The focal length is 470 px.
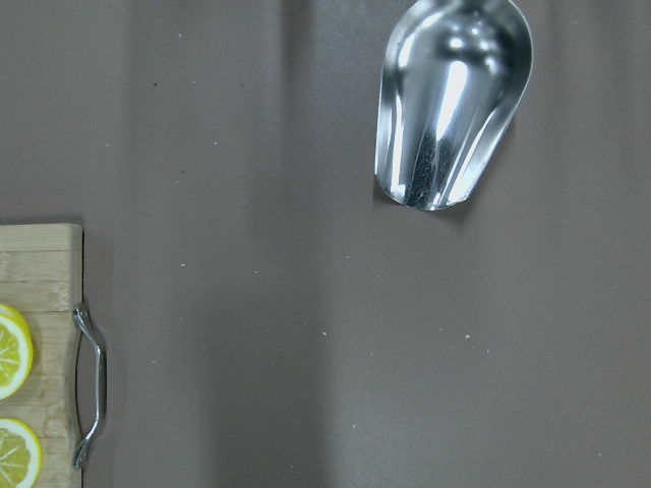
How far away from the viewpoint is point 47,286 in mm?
345

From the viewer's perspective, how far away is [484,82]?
12.63 inches

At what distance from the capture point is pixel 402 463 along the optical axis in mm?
339

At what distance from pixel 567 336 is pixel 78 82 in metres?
0.418

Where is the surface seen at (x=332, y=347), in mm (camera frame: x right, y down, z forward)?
(4, 77, 347)

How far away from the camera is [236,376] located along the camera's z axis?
1.149ft

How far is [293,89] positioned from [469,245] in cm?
17.8

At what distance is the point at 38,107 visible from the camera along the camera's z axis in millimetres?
373

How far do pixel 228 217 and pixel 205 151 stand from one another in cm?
5.4

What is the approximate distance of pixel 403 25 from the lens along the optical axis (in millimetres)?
318

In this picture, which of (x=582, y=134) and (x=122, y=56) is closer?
(x=582, y=134)

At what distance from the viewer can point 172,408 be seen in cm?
35.1

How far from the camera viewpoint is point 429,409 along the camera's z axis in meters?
0.340

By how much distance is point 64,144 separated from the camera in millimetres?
370

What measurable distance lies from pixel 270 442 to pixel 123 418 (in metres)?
0.112

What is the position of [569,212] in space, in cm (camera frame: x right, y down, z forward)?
(17.7, -2.2, 34.3)

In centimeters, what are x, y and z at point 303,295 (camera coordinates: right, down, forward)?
(-1.7, 3.9, 35.1)

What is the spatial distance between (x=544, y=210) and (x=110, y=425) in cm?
36.0

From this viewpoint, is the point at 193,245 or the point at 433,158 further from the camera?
the point at 193,245

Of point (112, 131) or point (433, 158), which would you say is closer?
point (433, 158)

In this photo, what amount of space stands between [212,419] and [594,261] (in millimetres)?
302
